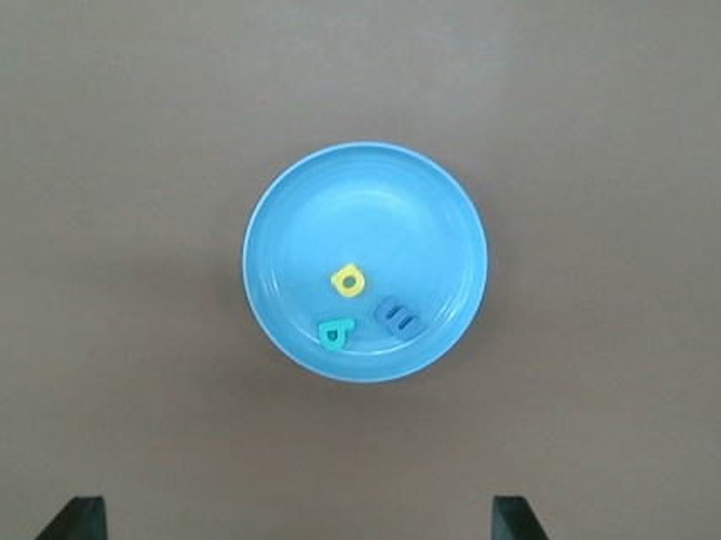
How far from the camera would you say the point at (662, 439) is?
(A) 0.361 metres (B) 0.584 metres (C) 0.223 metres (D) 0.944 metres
B
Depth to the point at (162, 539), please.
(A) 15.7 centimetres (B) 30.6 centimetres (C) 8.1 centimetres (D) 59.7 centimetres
D
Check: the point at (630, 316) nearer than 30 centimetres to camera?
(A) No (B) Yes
A
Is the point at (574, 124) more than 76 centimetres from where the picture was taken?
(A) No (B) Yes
A
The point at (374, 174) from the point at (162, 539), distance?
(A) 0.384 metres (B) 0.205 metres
A
